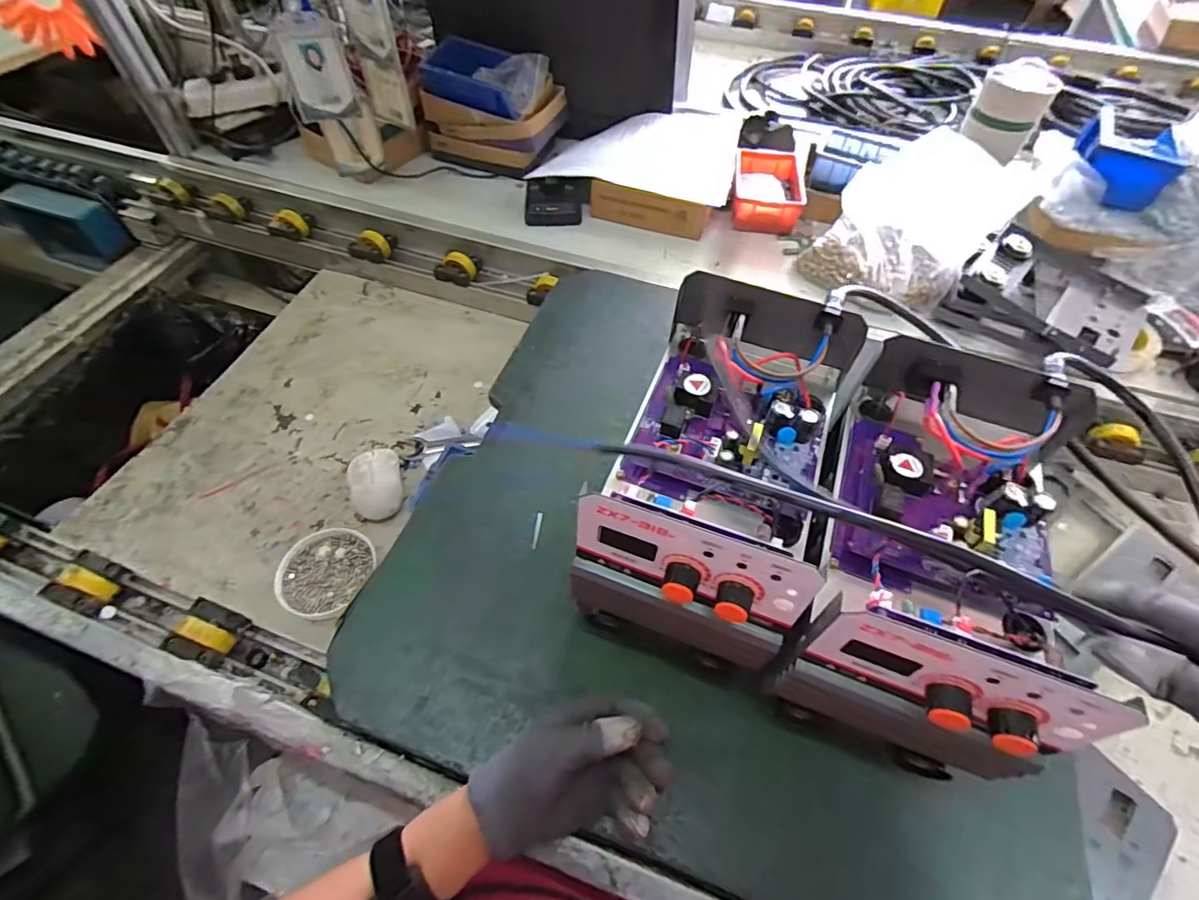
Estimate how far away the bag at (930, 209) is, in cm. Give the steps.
Edge pixels: (960, 134), (822, 288)
True size ≈ 25.2 cm
Size in pixels = √((960 − 822)² + (288 − 134)²) = 207 px
Focal length ≈ 550 px
Distance from the camera = focal length × true size ÷ size in pixels = 550 × 25.2 ÷ 207 = 67.0 cm
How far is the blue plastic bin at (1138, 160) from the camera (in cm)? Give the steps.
Edge pixels: (1090, 120), (1160, 194)
True size ≈ 13.9 cm
Size in pixels = √((1160 − 1090)² + (194 − 120)²) = 102 px
Distance from the camera = focal length × true size ÷ size in pixels = 550 × 13.9 ÷ 102 = 75.0 cm
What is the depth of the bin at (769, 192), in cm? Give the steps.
Edge pixels: (769, 150), (769, 234)
True size ≈ 12.8 cm
Size in pixels = 234 − 150 = 84 px
Distance from the camera = focal length × true size ÷ size in pixels = 550 × 12.8 ÷ 84 = 83.8 cm
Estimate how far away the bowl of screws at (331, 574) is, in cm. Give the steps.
Edge pixels: (354, 530), (291, 614)
True size ≈ 11.1 cm
Size in pixels = √((354 − 291)² + (614 − 530)²) = 105 px
Distance from the camera = focal length × true size ÷ size in pixels = 550 × 11.1 ÷ 105 = 58.1 cm
